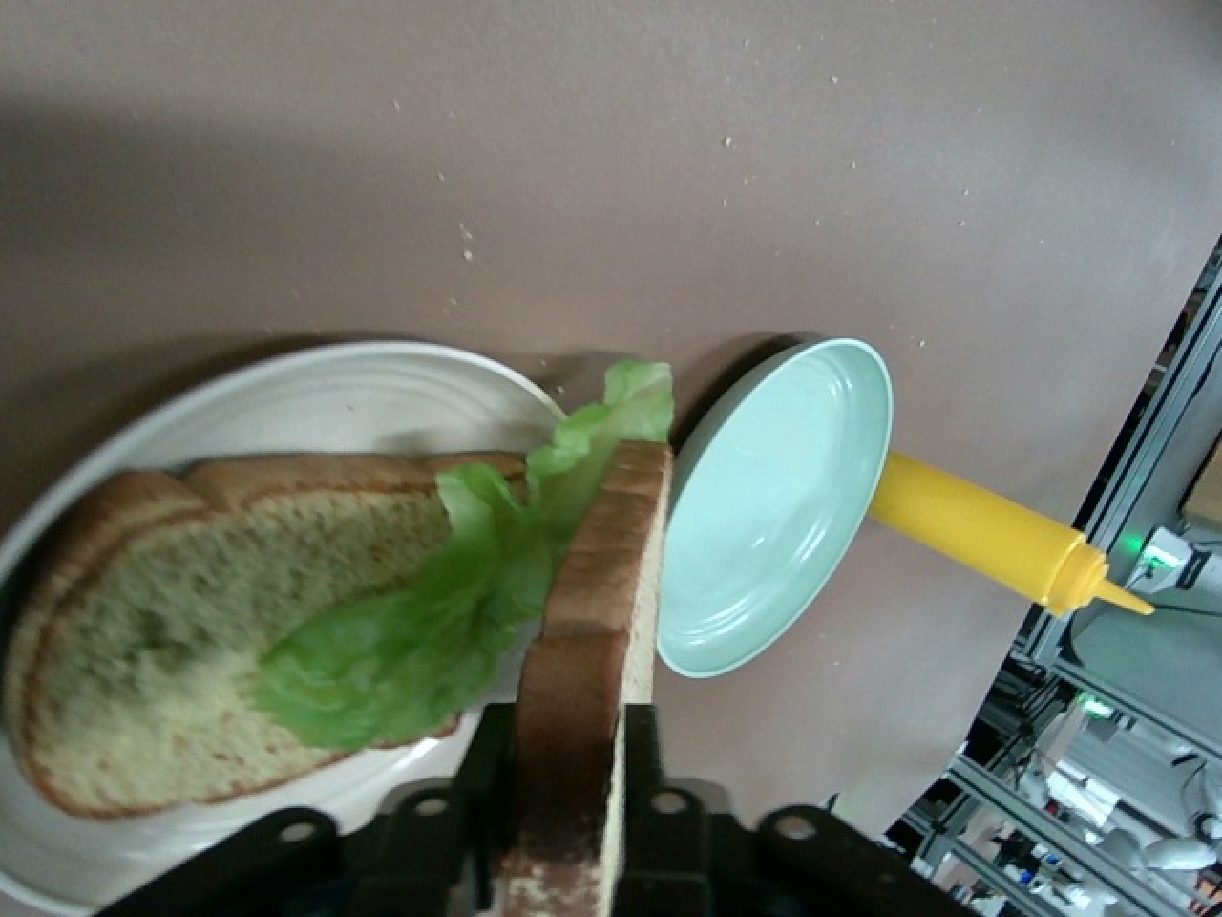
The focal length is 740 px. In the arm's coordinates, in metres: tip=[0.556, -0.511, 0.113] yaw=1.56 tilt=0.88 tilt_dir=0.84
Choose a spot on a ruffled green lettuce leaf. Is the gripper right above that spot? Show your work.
Ruffled green lettuce leaf: pixel (428, 610)
Going straight down, the gripper lands at: (364, 535)
Gap right in the picture ≈ 0.008 m
Gap up in the picture ≈ -0.026 m
Picture right, in the arm's axes = (cos(yaw), sin(yaw)) = (cos(1.56), sin(1.56)) = (0.011, 1.000)
Picture up, in the arm's axes = (-sin(yaw), cos(yaw)) = (-1.000, 0.011)
Move = gap right × picture right + gap up × picture up = 0.008 × (0.011, 1.000) + (-0.026) × (-1.000, 0.011) = (0.026, 0.008) m
Target = tip + move = (0.556, -0.511) + (0.026, 0.008) = (0.582, -0.503) m
Distance to move = √(0.026² + 0.008²) = 0.027 m
Lined up (within 0.02 m)? 0.027 ≥ 0.02, so no
